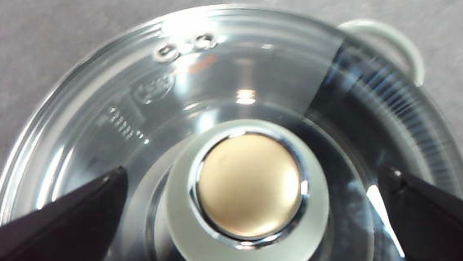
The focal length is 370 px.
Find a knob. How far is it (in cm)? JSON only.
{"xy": [247, 187], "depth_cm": 13.9}
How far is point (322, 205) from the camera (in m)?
0.158
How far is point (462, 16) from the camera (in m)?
0.416
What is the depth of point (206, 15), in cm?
22.8
